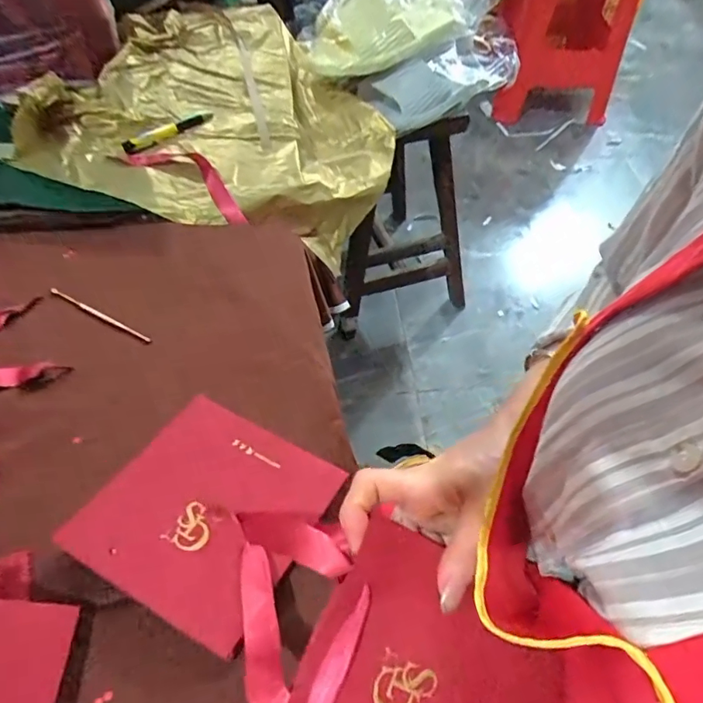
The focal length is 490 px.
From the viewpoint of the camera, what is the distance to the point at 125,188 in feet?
1.854

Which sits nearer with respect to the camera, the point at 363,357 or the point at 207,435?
the point at 207,435

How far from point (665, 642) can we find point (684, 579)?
0.020 m

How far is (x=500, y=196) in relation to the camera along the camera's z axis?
4.937ft

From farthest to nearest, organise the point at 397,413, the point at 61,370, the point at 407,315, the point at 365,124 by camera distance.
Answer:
the point at 407,315
the point at 397,413
the point at 365,124
the point at 61,370

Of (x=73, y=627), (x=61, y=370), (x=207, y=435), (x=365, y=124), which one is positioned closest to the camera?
(x=73, y=627)

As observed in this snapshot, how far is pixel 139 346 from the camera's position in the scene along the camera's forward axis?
1.462 ft

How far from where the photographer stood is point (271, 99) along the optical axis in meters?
0.703

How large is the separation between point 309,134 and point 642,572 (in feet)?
2.207

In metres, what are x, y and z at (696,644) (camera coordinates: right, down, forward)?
(0.102, 0.087, 0.137)

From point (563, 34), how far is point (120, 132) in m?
1.536

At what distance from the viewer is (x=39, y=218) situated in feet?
1.794

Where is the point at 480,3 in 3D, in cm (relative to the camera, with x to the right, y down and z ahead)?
(21.0, -55.7, 81.3)

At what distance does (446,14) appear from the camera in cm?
78.9

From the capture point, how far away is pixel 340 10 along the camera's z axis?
0.769 m

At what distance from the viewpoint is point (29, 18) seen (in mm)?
705

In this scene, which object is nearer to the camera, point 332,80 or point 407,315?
point 332,80

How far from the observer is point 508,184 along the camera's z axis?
153.9 centimetres

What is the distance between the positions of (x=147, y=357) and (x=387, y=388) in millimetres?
654

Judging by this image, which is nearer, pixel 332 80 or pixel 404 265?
pixel 332 80

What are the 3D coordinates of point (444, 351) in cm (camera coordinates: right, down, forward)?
(21.3, 0.1, 111.5)

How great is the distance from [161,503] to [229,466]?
0.167 ft

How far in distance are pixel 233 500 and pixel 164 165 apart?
1.445ft
